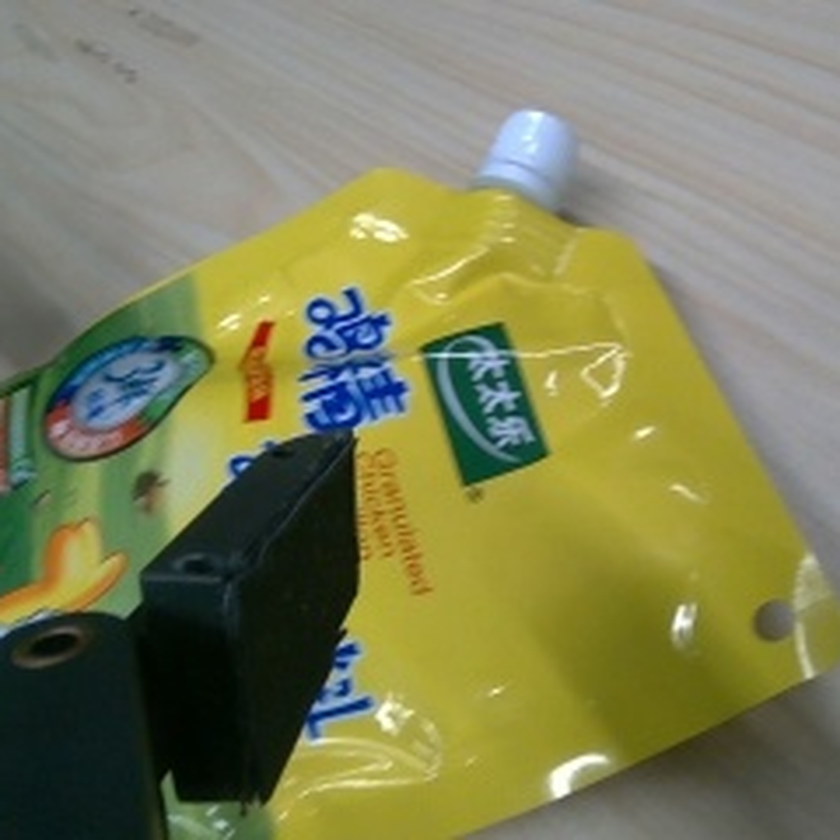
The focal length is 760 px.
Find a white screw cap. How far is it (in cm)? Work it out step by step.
Position in the image: (526, 166)
Edge pixels: (495, 143), (570, 170)
Size in pixels = sqrt((570 - 495)^2 + (170 - 143)^2) = 80 px
True size ≈ 2.0 cm
Depth = focal length * true size / size in pixels = 760 * 2.0 / 80 = 19.0 cm
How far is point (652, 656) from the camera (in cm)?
13.7
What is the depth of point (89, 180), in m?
0.26
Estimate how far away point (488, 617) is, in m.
0.14
